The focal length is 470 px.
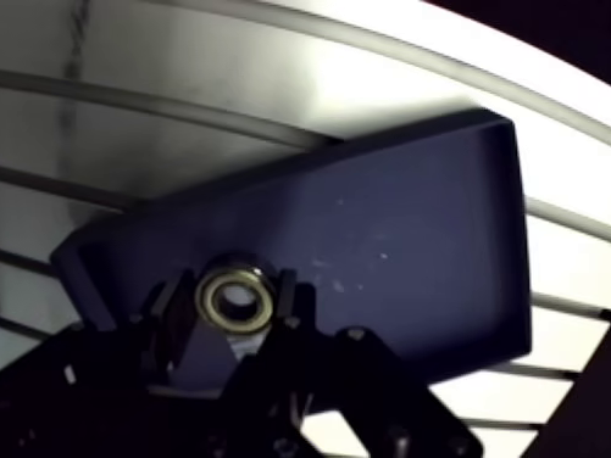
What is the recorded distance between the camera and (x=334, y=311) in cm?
23.2

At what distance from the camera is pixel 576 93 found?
192 millimetres

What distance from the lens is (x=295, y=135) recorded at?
208 mm

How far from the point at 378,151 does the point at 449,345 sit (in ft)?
0.410

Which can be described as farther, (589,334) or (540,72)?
(589,334)

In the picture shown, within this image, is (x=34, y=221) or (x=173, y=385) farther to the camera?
(x=173, y=385)

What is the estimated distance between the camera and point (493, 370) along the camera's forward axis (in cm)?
26.2

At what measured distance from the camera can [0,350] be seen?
0.253 m

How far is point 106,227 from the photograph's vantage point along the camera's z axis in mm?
196

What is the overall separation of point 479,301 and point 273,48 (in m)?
0.162

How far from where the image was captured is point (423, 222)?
21.5cm

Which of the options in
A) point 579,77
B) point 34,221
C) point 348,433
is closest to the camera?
point 579,77

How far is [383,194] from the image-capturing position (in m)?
0.209

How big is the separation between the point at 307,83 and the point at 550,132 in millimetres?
119

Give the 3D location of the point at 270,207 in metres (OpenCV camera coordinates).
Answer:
(-0.016, -0.010, 0.210)

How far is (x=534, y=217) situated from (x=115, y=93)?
0.214m

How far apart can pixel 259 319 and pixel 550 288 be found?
0.166m

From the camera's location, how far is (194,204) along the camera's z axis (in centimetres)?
18.5

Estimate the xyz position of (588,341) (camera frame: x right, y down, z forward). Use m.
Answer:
(0.181, 0.071, 0.253)

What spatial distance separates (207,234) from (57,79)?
0.107 meters

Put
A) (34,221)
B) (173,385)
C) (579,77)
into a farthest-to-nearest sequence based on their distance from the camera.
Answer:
1. (173,385)
2. (34,221)
3. (579,77)

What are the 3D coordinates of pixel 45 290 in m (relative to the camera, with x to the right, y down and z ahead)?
(-0.148, 0.034, 0.235)

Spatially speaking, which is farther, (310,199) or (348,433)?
(348,433)
